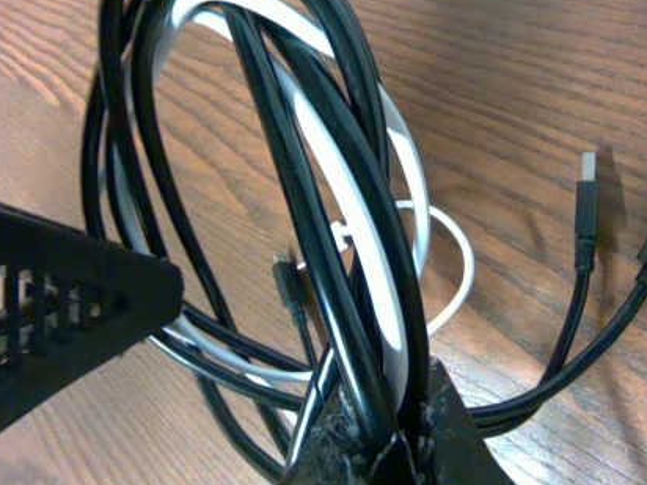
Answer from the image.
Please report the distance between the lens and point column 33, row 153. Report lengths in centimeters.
~40.6 cm

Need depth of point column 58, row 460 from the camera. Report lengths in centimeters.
~31.3 cm

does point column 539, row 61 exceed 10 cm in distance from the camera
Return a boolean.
true

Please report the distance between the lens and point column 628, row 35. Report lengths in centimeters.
~17.9 cm

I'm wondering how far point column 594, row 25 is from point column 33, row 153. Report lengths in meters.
~0.390 m

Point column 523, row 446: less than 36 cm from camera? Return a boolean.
true

